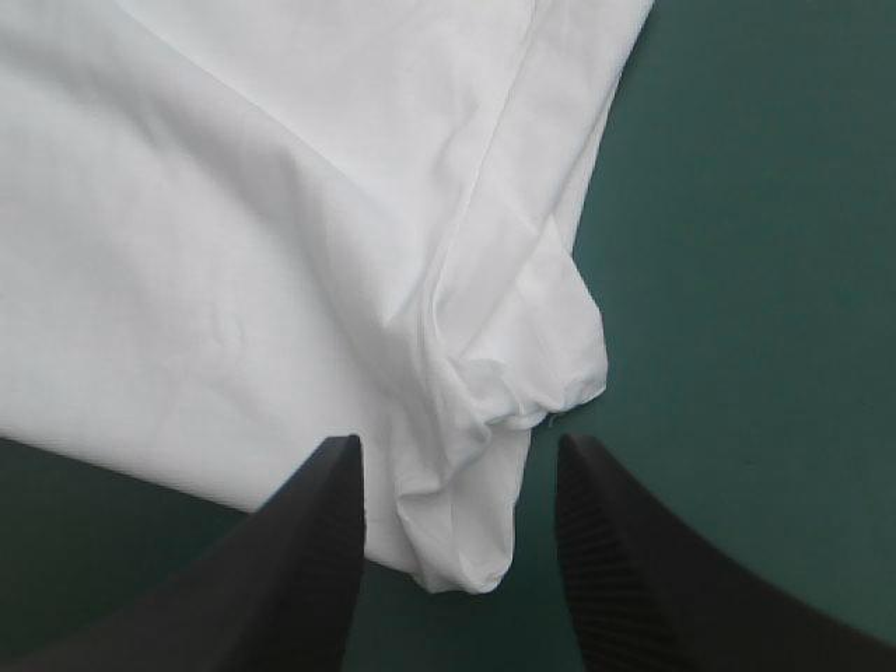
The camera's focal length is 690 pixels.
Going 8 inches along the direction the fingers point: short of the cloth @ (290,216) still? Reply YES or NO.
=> NO
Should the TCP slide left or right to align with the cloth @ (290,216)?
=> left
